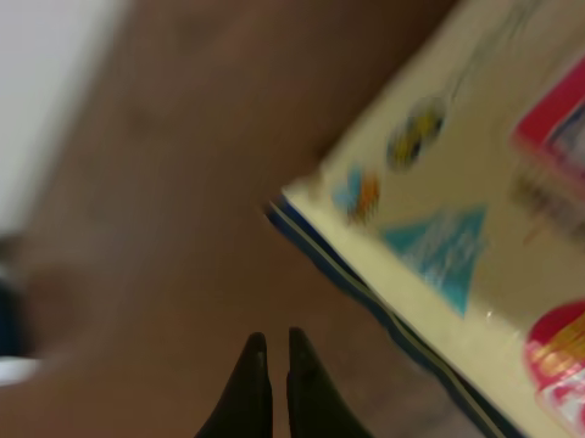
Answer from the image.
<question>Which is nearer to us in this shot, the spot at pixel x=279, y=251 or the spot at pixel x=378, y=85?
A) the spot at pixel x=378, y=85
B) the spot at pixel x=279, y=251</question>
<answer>A) the spot at pixel x=378, y=85</answer>
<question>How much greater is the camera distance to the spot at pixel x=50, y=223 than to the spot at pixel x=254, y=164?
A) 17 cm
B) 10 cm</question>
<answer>A) 17 cm</answer>
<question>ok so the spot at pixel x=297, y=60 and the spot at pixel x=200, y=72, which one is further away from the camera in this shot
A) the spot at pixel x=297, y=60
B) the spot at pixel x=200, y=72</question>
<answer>B) the spot at pixel x=200, y=72</answer>
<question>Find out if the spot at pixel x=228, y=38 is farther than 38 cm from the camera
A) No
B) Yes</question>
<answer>A) No</answer>
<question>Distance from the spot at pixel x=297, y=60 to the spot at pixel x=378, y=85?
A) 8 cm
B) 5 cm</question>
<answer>B) 5 cm</answer>
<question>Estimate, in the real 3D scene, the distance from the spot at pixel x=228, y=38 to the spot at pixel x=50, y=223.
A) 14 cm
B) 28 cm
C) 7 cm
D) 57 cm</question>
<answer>B) 28 cm</answer>
